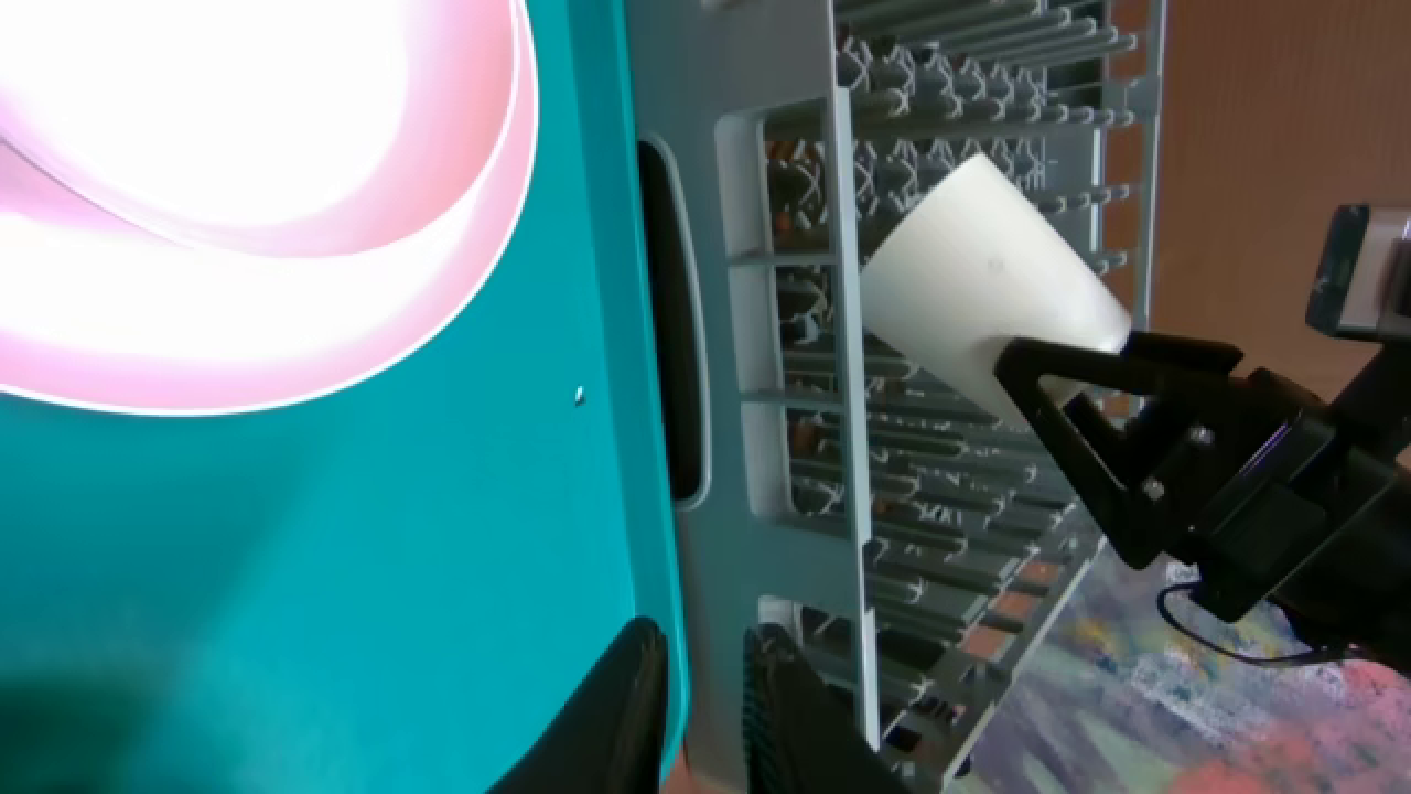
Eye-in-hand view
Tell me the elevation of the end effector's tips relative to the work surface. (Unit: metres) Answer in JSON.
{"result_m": 0.166}
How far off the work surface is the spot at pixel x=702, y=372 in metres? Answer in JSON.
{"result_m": 0.032}
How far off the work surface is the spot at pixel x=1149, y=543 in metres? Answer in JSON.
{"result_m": 0.184}
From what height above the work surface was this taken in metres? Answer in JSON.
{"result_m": 0.228}
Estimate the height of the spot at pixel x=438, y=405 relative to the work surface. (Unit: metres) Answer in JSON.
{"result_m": 0.000}
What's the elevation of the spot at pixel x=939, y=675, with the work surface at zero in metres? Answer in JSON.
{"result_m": 0.058}
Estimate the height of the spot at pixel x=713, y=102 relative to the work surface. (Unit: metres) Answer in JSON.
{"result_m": 0.048}
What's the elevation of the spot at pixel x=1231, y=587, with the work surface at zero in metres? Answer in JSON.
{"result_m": 0.205}
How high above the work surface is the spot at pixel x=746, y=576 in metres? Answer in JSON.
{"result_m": 0.043}
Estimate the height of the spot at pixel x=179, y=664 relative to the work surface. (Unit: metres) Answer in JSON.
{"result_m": 0.000}
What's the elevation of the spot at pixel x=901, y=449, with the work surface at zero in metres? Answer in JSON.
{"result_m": 0.047}
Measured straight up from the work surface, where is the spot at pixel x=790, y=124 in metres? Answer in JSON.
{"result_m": 0.078}
